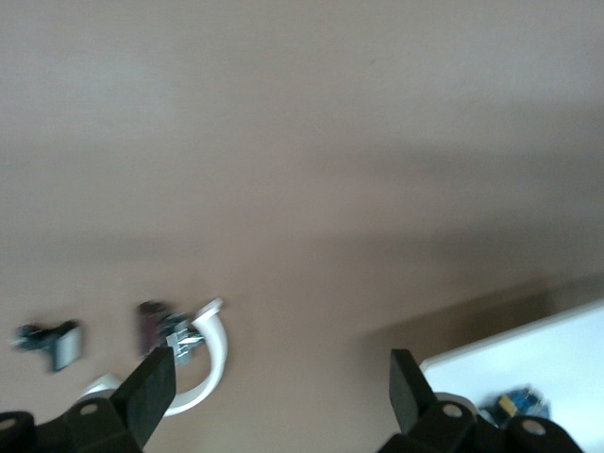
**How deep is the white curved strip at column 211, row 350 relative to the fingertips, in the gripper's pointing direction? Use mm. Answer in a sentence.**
The fingertips would draw level with the white curved strip at column 211, row 350 after a forward move of 270 millimeters.

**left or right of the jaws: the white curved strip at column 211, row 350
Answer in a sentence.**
To reach the white curved strip at column 211, row 350, the hand has to go left.

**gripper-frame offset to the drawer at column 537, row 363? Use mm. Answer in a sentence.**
Measured from the fingertips in the gripper's own frame, the drawer at column 537, row 363 lies 256 millimeters to the right, 98 millimeters down and 213 millimeters forward.

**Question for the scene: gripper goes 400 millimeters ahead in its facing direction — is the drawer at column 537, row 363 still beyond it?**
no

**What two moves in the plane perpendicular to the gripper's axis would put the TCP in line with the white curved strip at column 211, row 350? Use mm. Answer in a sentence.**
Aligning the claw with the white curved strip at column 211, row 350 in the tool frame takes 103 millimeters to the left and 108 millimeters down.

